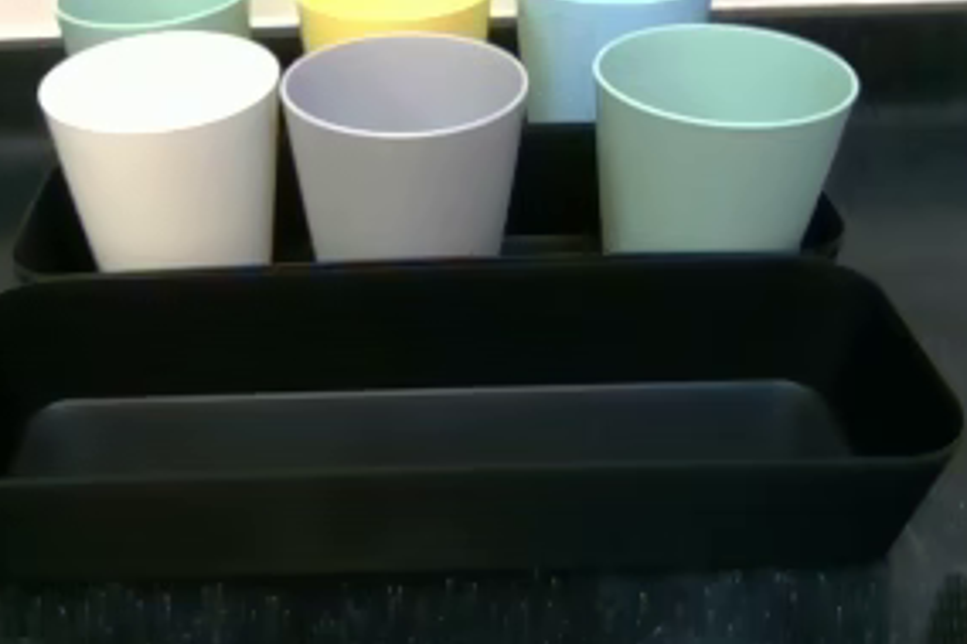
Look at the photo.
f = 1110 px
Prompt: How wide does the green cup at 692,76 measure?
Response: 6.6 cm

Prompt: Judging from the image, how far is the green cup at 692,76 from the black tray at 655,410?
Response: 11.0 cm

